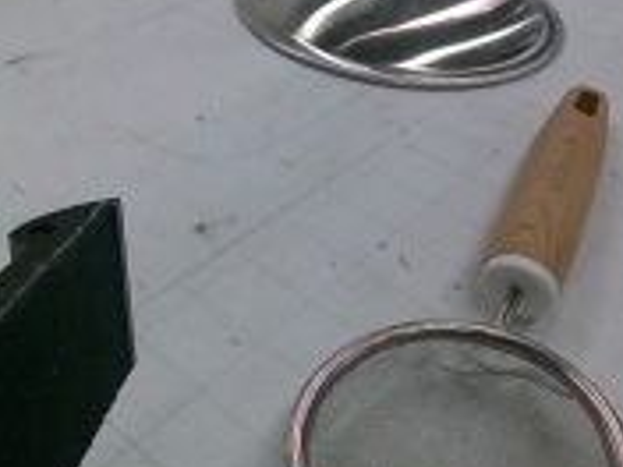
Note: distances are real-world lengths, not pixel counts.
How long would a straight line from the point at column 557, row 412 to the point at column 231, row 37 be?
Around 205 mm
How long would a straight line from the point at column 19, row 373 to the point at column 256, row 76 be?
Around 231 mm
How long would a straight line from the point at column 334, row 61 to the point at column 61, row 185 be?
Around 121 mm
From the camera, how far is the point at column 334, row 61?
Around 302 mm
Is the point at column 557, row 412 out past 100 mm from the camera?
Yes
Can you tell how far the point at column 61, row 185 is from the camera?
Around 234 mm
